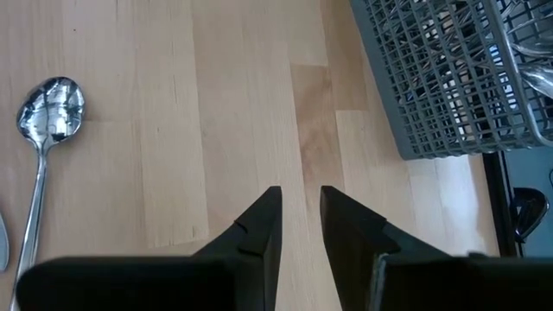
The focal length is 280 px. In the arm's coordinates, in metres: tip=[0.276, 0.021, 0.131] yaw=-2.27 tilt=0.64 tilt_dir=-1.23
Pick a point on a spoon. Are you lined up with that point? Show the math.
Spoon: at (45, 148)
Spot straight below the gripper: (230, 205)
Offset right in the picture ≈ -0.131 m
Offset up in the picture ≈ 0.038 m
Picture right, in the arm's axes = (cos(yaw), sin(yaw)) = (cos(-2.27), sin(-2.27)) = (-0.644, -0.765)
Picture up, in the arm's axes = (-sin(yaw), cos(yaw)) = (0.765, -0.644)
Move = offset right * picture right + offset up * picture up = -0.131 * (-0.644, -0.765) + 0.038 * (0.765, -0.644) = (0.113, 0.076) m
New position = tip + move = (0.276, 0.021) + (0.113, 0.076) = (0.389, 0.097) m
Length of the move = sqrt(0.113^2 + 0.076^2) = 0.136 m
Lined up (within 0.02 m)? 0.136 >= 0.02, so no
